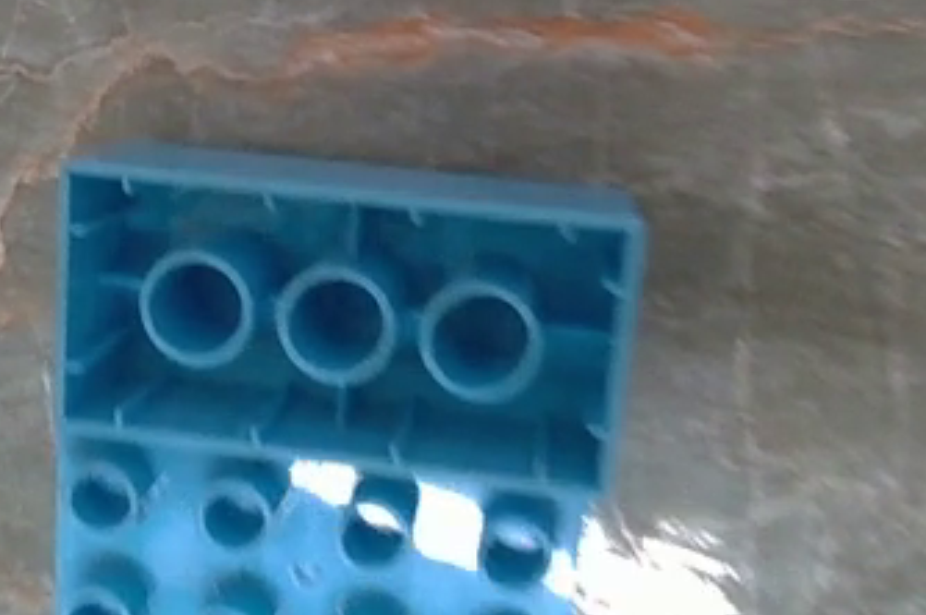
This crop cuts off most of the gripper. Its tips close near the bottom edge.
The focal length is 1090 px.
Input: How far the fingers are from the light blue lego at (339, 386)? Answer in m. Tell me briefly.
Output: I estimate 0.036 m.
